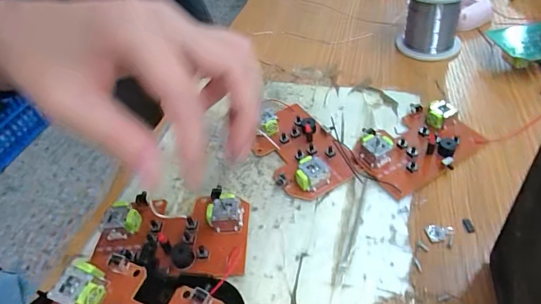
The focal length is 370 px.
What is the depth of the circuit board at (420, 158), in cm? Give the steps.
Endpoints: (368, 176), (458, 118)
Real span ≈ 7.6 cm
Apparent span = √((458 − 368)² + (176 − 118)²) = 107 px
Depth = focal length × real span / apparent span = 370 × 7.6 / 107 = 26.3 cm
